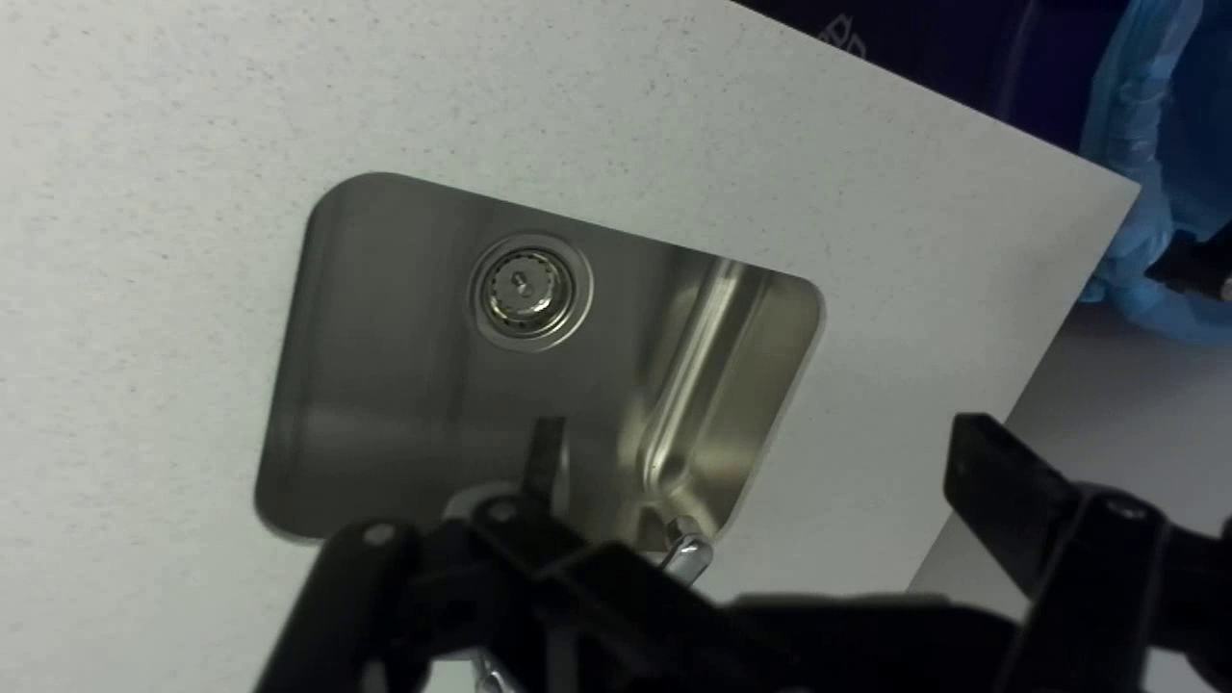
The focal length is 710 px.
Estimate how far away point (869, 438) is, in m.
0.623
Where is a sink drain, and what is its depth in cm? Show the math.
Location: (532, 272)
Edge pixels: (524, 350), (539, 233)
Size in the image = √((539 - 524)² + (350 - 233)²) = 118 px
Physical size ≈ 11.0 cm
Depth = focal length × physical size / size in the image = 710 × 11.0 / 118 = 66.2 cm
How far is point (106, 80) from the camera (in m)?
0.343
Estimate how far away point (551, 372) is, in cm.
67.7
